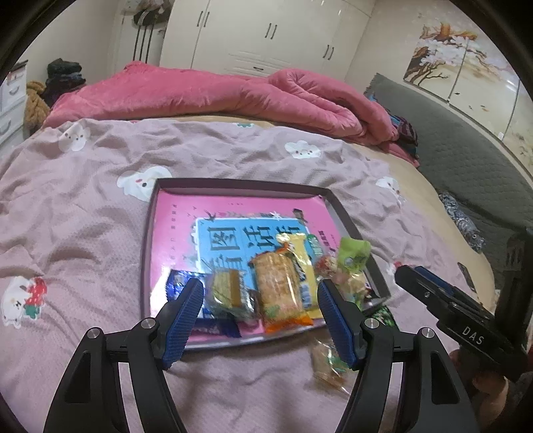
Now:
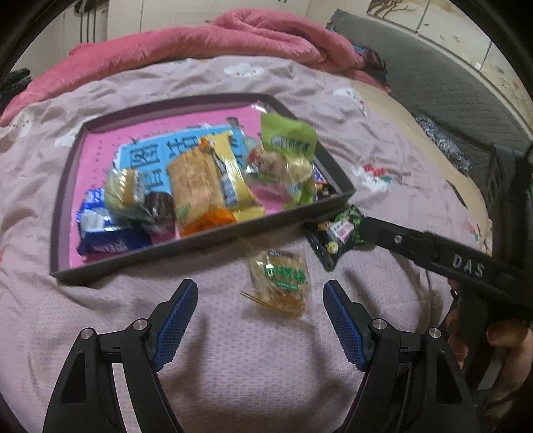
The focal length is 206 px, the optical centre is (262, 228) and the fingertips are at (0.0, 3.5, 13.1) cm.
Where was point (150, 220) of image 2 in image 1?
[247, 316]
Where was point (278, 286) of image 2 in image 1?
[336, 370]
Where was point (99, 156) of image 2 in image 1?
[175, 223]
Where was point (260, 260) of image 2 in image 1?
[323, 351]
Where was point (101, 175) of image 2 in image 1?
[180, 247]
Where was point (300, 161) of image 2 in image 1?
[359, 276]
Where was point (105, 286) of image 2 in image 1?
[201, 363]
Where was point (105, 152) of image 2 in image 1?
[180, 220]
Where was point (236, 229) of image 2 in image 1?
[311, 329]
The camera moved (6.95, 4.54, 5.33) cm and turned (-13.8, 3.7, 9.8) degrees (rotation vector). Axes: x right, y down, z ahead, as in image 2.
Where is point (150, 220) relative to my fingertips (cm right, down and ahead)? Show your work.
Same point in image 1: (247, 316)
Lens distortion: too large to triangulate
Depth by eye: about 14.3 cm
Right of the camera: about -8.7 cm
Down from the camera: about -0.6 cm
From the fingertips = (right, down, depth) - fingertips = (-8.7, -0.6, 14.3) - (0.0, 3.5, 13.1) = (-8.7, -4.1, 1.2) cm
Between the fingers? no
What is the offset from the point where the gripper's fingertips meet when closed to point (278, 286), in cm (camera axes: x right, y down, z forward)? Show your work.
Same point in image 1: (336, 370)
Lens distortion: too large to triangulate
Depth by eye: about 14.0 cm
Right of the camera: about 1.2 cm
Down from the camera: about 4.1 cm
From the fingertips = (right, down, depth) - fingertips = (1.2, 4.1, 14.0) - (0.0, 3.5, 13.1) = (1.2, 0.6, 0.9) cm
Between the fingers? maybe
